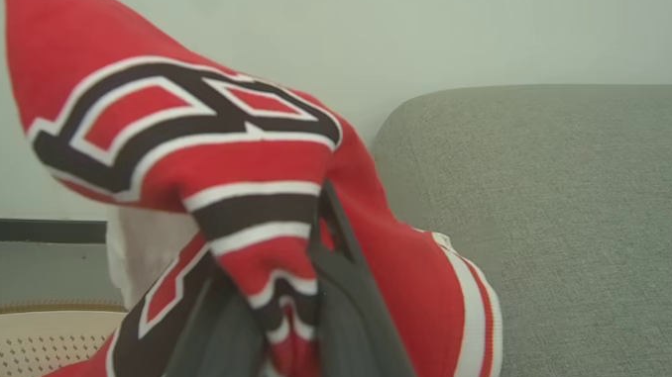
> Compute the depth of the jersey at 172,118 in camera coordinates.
about 8.0 cm
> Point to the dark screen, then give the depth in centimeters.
not in view
